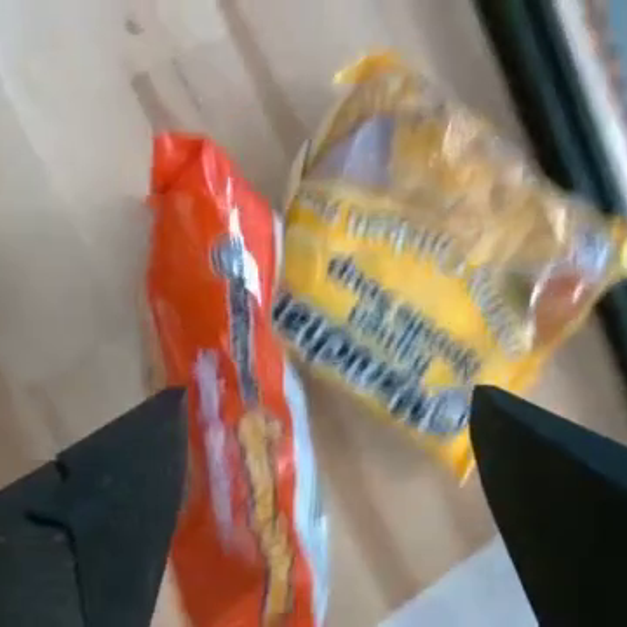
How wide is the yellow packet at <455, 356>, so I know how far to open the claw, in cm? 12.1
